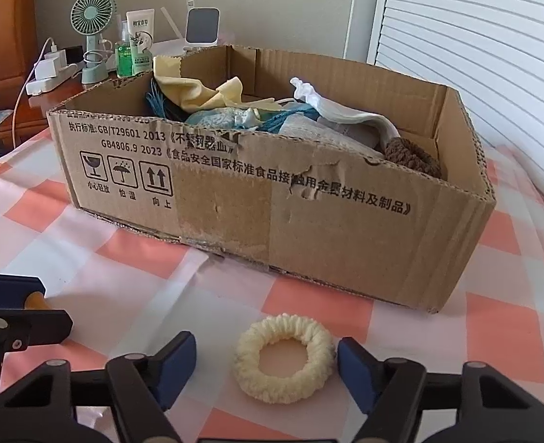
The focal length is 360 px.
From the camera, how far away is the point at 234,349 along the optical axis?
159 mm

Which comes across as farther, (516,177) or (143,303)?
(516,177)

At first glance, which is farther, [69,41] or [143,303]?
[69,41]

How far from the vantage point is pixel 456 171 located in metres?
0.219

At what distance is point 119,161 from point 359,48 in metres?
0.891

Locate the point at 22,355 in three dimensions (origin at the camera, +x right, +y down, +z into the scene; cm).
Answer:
(-12.8, 6.5, 14.3)

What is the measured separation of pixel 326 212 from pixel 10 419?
143mm

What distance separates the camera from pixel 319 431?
0.130 meters

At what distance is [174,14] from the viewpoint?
812mm

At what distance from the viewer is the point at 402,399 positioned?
69 millimetres

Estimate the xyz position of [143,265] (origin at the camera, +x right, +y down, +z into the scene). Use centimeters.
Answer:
(-7.5, 2.5, 20.0)

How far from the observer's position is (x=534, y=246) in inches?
9.41

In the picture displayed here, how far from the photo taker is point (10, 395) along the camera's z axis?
60mm

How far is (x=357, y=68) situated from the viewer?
34.7cm

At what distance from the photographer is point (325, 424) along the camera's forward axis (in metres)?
0.133

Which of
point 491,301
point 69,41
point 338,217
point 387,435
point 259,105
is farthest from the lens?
point 69,41

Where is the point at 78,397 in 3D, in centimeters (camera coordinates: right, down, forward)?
(-5.2, 4.6, 7.8)

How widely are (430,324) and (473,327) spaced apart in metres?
0.028

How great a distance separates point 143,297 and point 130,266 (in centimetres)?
2.7

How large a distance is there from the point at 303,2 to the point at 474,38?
0.521 m

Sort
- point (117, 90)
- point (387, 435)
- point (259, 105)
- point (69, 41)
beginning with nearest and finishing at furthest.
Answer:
point (387, 435) → point (117, 90) → point (259, 105) → point (69, 41)

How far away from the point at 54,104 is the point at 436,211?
706mm

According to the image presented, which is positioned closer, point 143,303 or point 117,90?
point 143,303
